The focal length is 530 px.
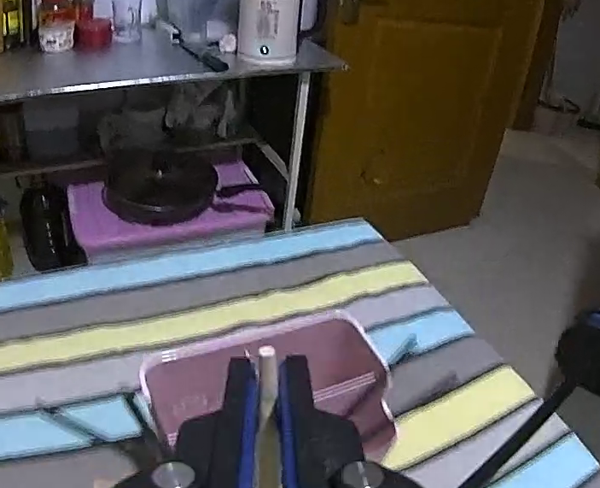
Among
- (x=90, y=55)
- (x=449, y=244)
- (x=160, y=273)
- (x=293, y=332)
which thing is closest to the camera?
(x=293, y=332)

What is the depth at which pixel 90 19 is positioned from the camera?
125.8cm

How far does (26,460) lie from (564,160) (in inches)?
123.60

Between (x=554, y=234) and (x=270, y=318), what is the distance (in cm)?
195.6

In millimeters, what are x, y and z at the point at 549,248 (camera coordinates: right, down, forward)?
(1045, 21, 2024)

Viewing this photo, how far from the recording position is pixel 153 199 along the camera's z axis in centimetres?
128.8

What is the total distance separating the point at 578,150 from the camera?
299.5cm

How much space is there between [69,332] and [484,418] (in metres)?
0.414

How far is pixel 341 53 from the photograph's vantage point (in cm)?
135.5

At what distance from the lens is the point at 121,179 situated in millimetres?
1320

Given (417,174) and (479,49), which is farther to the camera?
(417,174)

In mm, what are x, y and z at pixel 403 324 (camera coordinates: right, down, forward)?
(110, 85, 547)

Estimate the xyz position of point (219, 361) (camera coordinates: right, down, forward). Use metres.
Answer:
(-0.051, 0.075, 0.327)

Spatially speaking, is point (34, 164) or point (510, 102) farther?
point (510, 102)

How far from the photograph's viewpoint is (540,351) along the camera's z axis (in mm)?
1532

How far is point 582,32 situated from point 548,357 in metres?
2.589

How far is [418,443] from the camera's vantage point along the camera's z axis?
1.409ft

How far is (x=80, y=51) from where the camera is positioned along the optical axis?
3.876ft

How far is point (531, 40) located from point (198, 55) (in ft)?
3.989

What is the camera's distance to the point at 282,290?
0.588 m

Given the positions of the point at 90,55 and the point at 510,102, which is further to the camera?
the point at 510,102

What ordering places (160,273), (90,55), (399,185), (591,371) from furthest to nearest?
1. (399,185)
2. (90,55)
3. (160,273)
4. (591,371)

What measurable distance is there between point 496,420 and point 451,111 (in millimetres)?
1405
